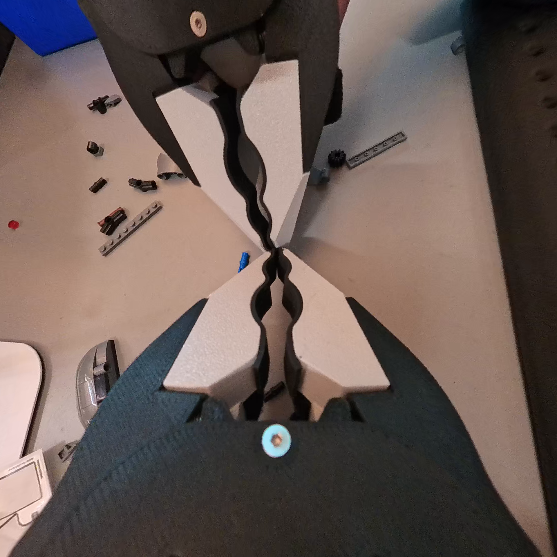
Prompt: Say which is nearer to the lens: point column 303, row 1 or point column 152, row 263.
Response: point column 303, row 1

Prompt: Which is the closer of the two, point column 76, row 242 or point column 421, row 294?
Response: point column 421, row 294

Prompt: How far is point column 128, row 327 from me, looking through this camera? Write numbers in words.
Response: eighteen centimetres

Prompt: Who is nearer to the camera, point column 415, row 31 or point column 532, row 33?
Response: point column 532, row 33

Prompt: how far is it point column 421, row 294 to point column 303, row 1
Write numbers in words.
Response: fifteen centimetres

